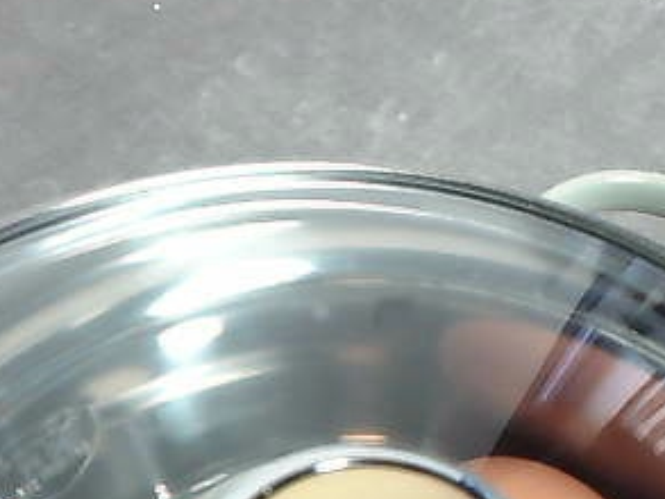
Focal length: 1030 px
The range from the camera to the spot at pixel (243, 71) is 45.6 cm.
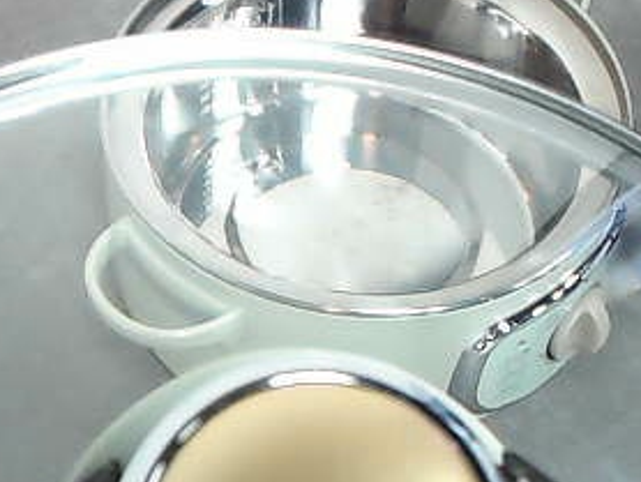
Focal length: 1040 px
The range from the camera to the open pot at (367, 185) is 50.8 cm.
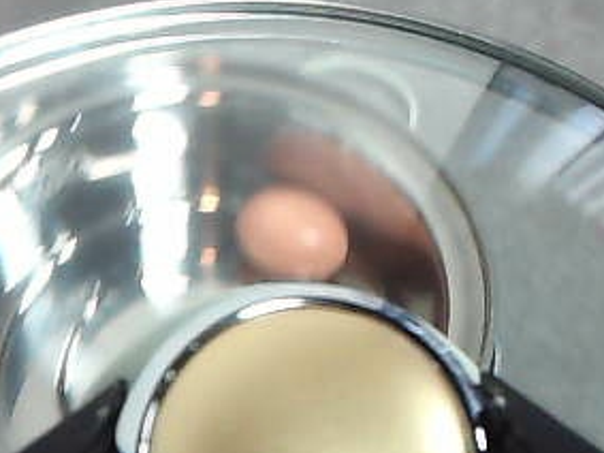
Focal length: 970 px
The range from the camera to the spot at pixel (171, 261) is 43.2 cm.
